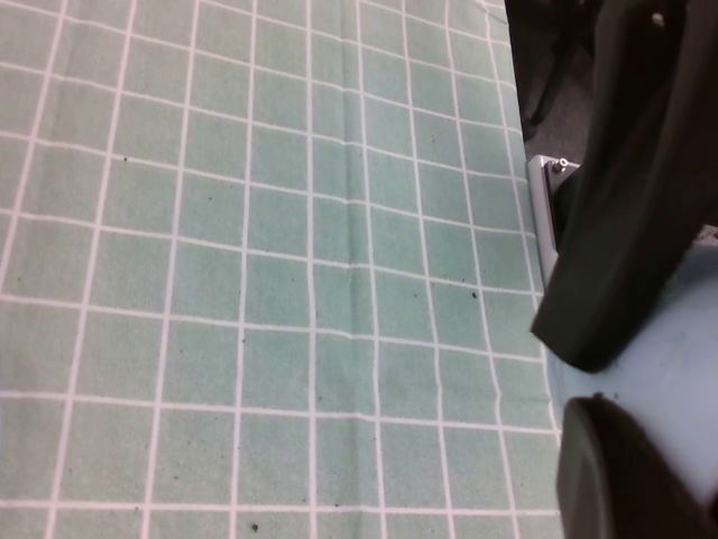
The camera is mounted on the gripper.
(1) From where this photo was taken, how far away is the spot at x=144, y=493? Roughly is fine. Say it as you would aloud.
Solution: Three hundred nine millimetres
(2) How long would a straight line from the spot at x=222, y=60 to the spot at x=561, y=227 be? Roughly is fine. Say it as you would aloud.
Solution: Two hundred fifty-eight millimetres
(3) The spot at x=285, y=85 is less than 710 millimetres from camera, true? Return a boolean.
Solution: True
